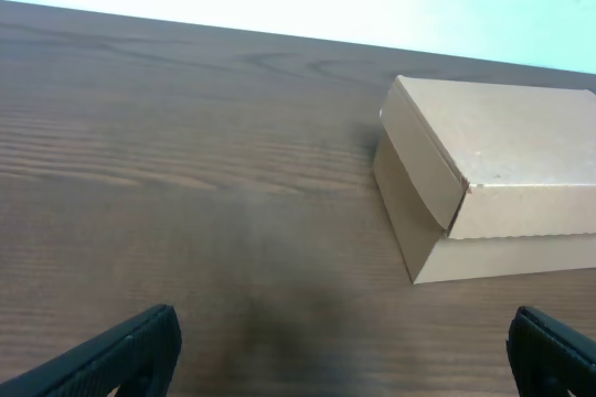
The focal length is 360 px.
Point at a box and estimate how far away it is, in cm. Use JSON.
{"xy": [531, 183], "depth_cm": 20.4}
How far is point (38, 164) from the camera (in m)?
0.299
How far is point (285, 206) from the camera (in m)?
0.308
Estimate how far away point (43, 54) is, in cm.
41.9
